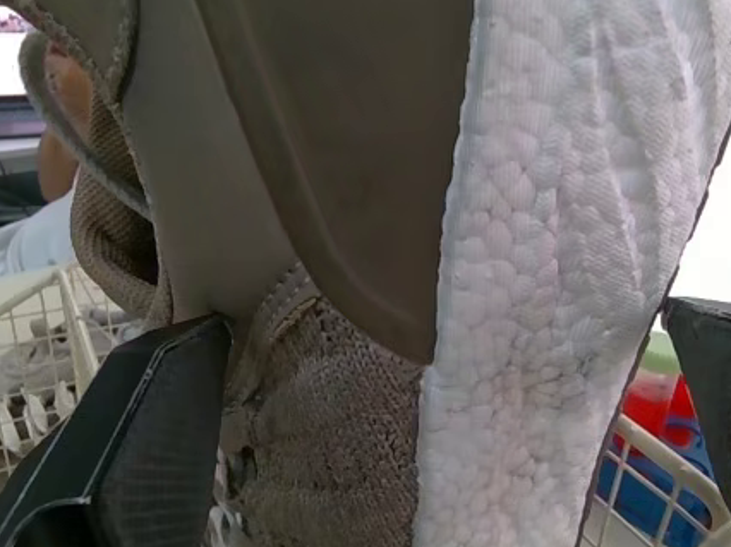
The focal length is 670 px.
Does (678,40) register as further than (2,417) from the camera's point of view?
No

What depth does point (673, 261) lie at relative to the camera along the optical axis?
0.298ft

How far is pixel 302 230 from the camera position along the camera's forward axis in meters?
0.088

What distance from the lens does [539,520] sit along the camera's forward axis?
96 millimetres

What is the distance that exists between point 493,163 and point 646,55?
2.2cm

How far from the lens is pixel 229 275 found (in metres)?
0.096

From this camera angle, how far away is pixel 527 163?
76 mm

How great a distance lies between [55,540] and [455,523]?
50 mm

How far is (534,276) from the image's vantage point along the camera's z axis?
8.1cm

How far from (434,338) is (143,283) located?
0.054m

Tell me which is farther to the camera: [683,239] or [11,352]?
[11,352]

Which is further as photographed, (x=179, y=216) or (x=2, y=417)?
(x=2, y=417)

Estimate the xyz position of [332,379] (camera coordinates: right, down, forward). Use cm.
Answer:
(-0.5, 1.5, 9.5)

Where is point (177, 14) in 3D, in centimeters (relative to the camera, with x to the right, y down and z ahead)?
(-2.2, -3.1, 8.2)

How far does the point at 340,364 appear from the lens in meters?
0.094

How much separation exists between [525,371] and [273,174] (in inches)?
1.64

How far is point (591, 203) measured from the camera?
0.080m

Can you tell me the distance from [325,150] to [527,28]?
28mm

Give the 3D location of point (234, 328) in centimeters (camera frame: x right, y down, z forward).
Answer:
(-2.0, 0.8, 10.0)

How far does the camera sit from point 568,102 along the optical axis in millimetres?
75

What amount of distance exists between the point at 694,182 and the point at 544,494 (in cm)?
4.9
